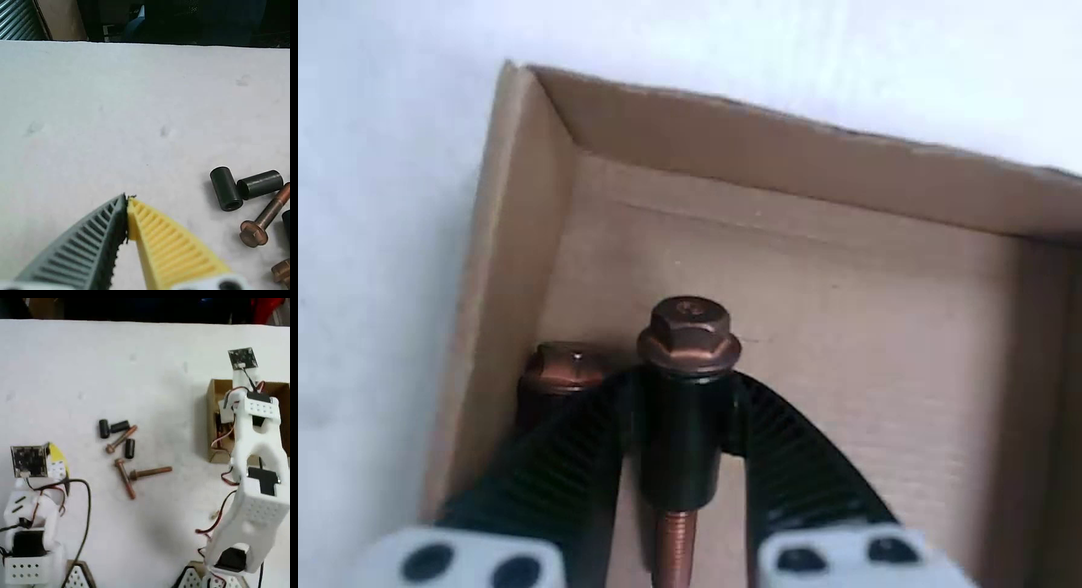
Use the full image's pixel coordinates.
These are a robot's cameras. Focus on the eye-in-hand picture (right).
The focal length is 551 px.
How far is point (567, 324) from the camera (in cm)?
13.8
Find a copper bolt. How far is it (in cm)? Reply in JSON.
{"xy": [689, 334], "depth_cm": 11.2}
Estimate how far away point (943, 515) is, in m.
0.150
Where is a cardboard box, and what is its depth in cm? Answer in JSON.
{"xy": [788, 136], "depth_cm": 10.8}
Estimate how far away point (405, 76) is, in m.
0.134
